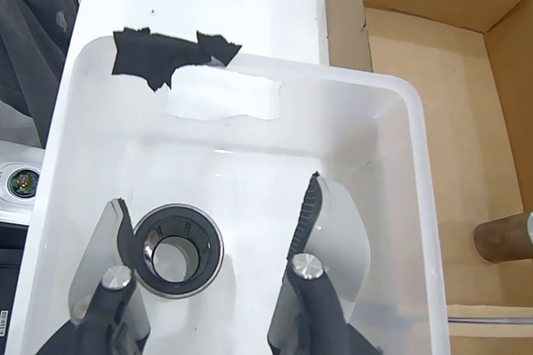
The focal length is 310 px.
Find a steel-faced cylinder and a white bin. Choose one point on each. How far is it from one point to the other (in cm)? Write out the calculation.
Steel-faced cylinder: at (519, 239), depth: about 22.7 cm
White bin: at (425, 182), depth: about 16.6 cm
Difference across the image: about 13.0 cm
Depth difference = 22.7 - 16.6 = 6.1 cm
Straight-line distance = sqrt(difference across the image^2 + depth difference^2) = sqrt(13.0^2 + 6.1^2) = 14.4 cm
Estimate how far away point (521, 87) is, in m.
0.298
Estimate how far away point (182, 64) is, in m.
0.173
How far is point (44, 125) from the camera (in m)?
0.533
